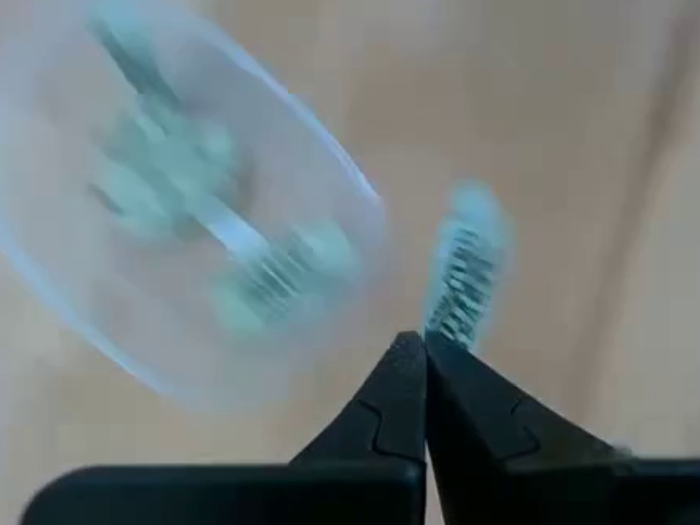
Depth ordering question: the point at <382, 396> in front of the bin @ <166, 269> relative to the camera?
Yes
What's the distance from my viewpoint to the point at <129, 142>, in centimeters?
Its depth is about 20.7 cm.
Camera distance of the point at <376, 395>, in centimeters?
Around 7.6 cm.
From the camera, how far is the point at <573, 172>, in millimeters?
I'd estimate 184 mm.
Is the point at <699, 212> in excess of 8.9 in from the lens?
No
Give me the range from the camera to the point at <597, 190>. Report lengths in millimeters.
Maybe 182 mm.
